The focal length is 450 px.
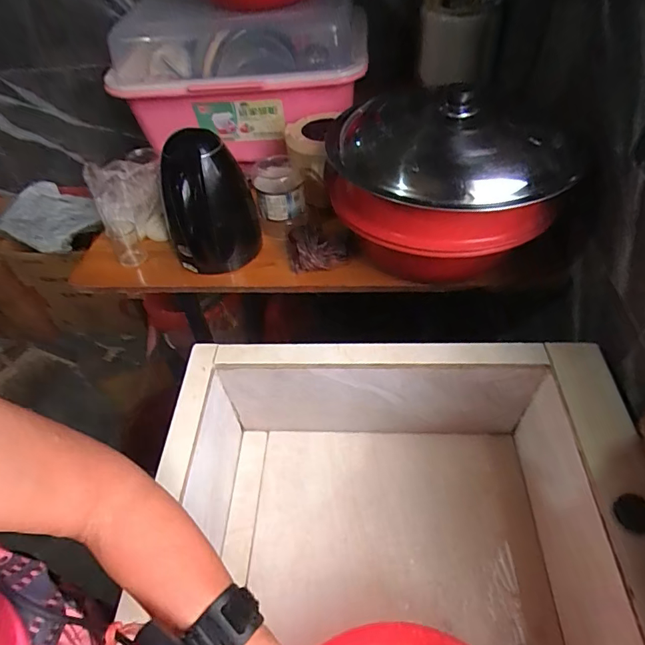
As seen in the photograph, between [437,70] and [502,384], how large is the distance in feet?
2.542

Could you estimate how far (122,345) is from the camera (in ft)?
5.025

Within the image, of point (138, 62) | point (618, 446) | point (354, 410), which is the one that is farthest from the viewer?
point (138, 62)

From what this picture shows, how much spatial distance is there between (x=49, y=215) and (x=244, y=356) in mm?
1036

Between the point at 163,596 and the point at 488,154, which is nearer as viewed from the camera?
the point at 163,596

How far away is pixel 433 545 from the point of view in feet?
2.027

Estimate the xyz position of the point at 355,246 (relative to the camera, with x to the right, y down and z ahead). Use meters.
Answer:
(0.054, -0.123, 0.730)

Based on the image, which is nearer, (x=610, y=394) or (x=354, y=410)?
(x=610, y=394)

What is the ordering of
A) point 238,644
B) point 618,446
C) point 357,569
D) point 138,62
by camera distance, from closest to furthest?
point 238,644 → point 618,446 → point 357,569 → point 138,62

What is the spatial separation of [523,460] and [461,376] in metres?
0.179

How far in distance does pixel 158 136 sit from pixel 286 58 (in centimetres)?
29.8

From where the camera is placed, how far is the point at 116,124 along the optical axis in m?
1.207

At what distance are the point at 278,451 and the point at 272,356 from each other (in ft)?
0.599

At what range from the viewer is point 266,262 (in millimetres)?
767

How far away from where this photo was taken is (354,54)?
2.961ft

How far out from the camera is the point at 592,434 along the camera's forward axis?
20.71 inches

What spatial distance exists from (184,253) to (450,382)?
0.464m

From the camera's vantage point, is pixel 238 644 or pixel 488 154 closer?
pixel 238 644

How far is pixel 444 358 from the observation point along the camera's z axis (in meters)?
0.600

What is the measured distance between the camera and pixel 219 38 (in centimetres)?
74.4

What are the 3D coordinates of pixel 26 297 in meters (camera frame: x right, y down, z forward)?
(-0.947, -0.080, 1.434)

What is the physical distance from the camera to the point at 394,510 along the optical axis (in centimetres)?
65.3

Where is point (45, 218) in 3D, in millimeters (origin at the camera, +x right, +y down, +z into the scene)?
(-792, -298, 1280)
